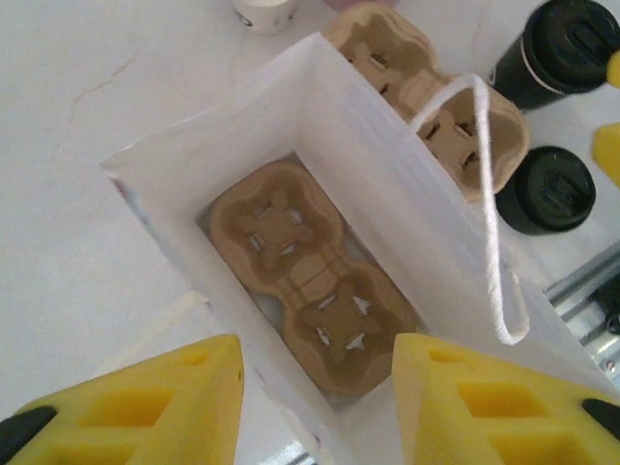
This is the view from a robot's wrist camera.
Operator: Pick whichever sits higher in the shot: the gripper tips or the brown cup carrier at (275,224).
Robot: The brown cup carrier at (275,224).
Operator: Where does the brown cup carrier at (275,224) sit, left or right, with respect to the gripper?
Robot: Left.
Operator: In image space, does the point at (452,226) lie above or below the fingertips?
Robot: Above.
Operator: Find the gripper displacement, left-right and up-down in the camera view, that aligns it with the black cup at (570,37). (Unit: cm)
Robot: Right 21.7 centimetres, then up 2.0 centimetres.
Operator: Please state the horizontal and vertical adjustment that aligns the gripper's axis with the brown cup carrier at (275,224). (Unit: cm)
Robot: Left 3.8 centimetres, then down 15.2 centimetres.
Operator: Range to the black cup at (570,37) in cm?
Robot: Roughly 38.3 centimetres.
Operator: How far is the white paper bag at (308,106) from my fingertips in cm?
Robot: Roughly 21.9 centimetres.
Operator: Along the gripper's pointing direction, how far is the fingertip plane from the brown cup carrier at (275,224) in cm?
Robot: Roughly 31.2 centimetres.
